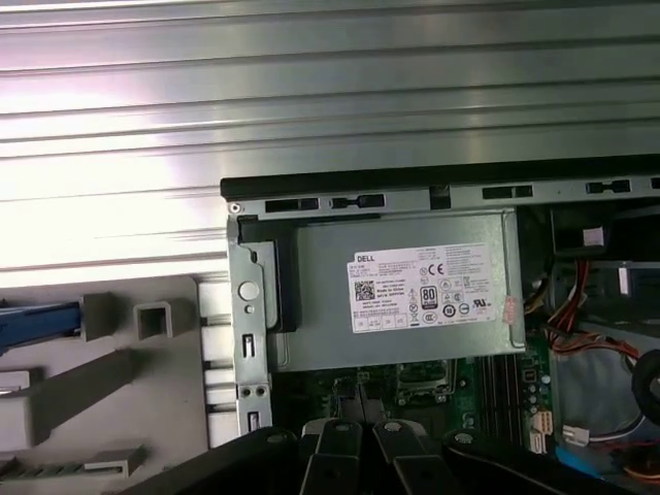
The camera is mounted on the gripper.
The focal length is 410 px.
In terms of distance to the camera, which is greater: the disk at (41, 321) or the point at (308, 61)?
The point at (308, 61) is further away.
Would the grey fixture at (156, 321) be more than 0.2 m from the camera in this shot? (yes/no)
yes
